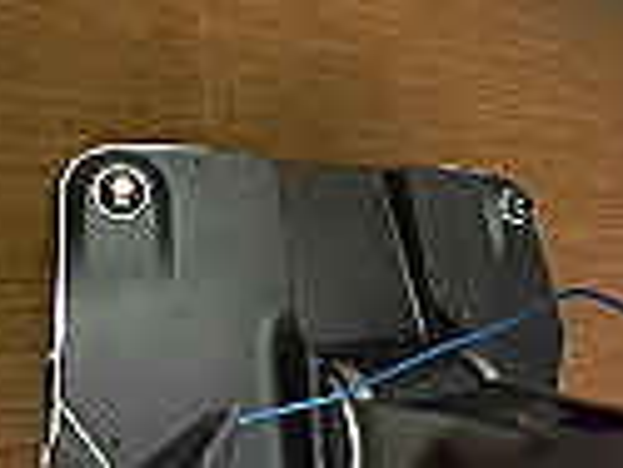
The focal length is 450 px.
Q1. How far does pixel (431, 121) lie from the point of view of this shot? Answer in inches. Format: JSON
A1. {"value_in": 40.8}

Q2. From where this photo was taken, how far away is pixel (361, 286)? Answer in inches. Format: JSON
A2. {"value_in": 22.5}

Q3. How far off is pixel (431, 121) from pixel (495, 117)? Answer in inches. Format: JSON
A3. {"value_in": 8.3}

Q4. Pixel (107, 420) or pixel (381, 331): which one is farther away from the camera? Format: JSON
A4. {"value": "pixel (381, 331)"}

